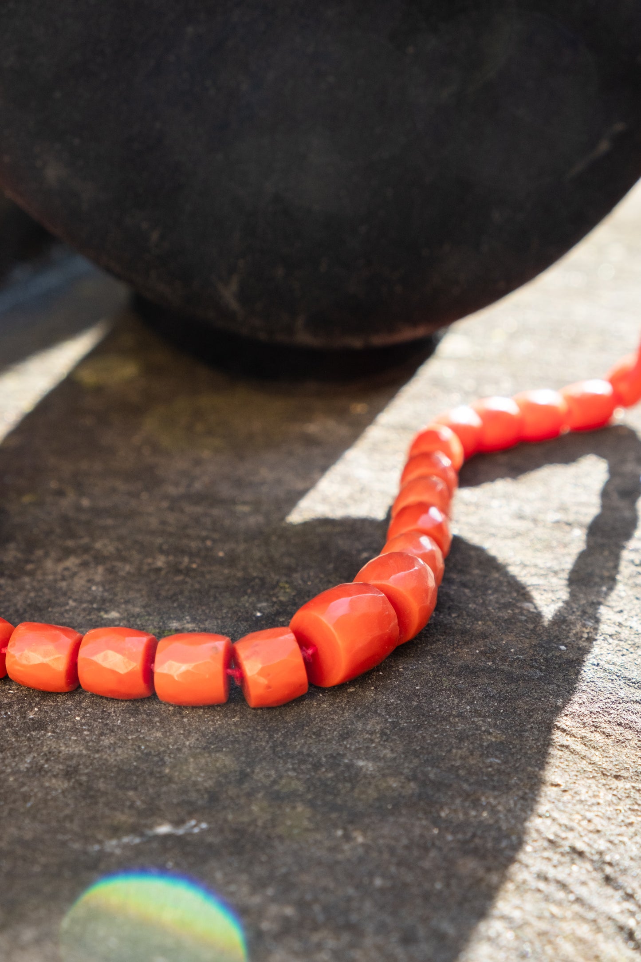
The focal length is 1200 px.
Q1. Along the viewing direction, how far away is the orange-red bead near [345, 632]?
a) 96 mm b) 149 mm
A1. b

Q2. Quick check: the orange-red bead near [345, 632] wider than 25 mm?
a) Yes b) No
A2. b

